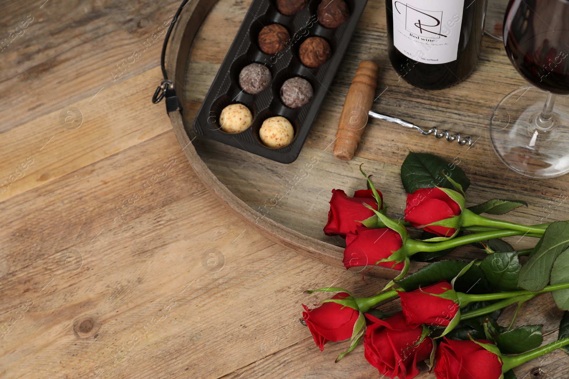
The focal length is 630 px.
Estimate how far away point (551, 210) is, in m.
0.514
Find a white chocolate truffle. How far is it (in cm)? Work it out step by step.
Pixel: (276, 132)
Edges: (259, 133), (293, 131)
Apparent size = √((293 - 259)² + (133 - 131)²) = 34 px
Actual size ≈ 3.1 cm
Distance from the camera = focal length · actual size / apparent size = 630 · 3.1 / 34 = 57.4 cm
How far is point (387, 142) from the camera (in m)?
0.560
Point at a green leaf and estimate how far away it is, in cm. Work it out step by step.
Pixel: (448, 275)
Edges: (399, 281), (485, 278)
Apparent size = √((485 - 399)² + (281 - 278)²) = 86 px
Actual size ≈ 6.0 cm
Distance from the camera = focal length · actual size / apparent size = 630 · 6.0 / 86 = 44.0 cm
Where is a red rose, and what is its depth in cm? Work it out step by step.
Pixel: (371, 247)
Edges: (344, 250), (402, 244)
Apparent size = √((402 - 344)² + (250 - 244)²) = 58 px
Actual size ≈ 4.0 cm
Distance from the camera = focal length · actual size / apparent size = 630 · 4.0 / 58 = 43.4 cm
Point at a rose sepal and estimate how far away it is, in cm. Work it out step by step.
Pixel: (329, 290)
Edges: (304, 291), (351, 292)
Apparent size = √((351 - 304)² + (292 - 291)²) = 47 px
Actual size ≈ 3.3 cm
Distance from the camera = focal length · actual size / apparent size = 630 · 3.3 / 47 = 44.2 cm
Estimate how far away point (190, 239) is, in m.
0.569
